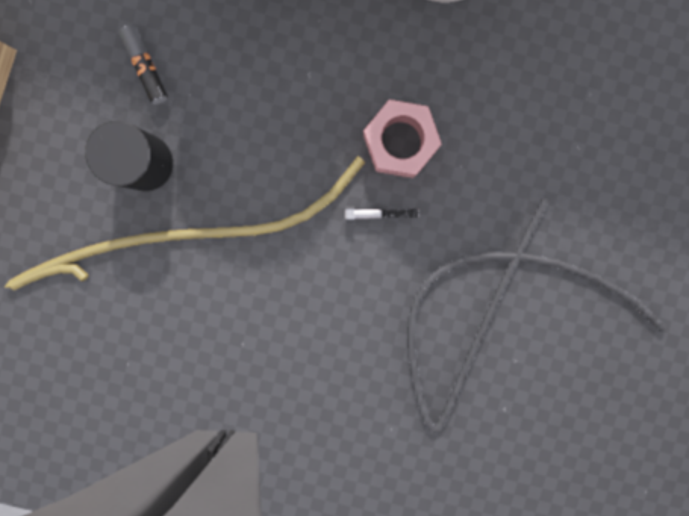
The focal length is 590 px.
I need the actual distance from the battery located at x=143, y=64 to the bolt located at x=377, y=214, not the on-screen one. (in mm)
The bolt located at x=377, y=214 lies at a distance from the battery located at x=143, y=64 of about 160 mm.

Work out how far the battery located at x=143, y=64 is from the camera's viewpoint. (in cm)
Measured from the camera, the battery located at x=143, y=64 is 35 cm away.

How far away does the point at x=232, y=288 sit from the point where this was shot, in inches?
The point at x=232, y=288 is at a depth of 14 in.

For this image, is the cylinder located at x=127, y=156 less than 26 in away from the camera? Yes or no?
yes

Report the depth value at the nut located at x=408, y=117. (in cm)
Relative to the camera, the nut located at x=408, y=117 sits at a depth of 34 cm.

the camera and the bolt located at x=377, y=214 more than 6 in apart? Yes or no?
yes

